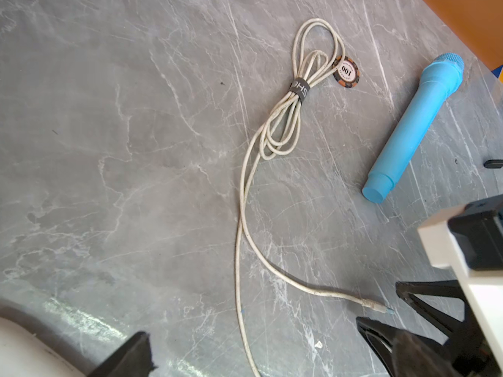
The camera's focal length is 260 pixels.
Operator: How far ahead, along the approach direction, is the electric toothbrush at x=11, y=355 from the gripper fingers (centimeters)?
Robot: 3.4
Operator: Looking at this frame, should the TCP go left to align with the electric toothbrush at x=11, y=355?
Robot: yep
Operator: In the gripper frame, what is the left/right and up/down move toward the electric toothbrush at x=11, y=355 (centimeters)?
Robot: 15.6 left; 5.8 down
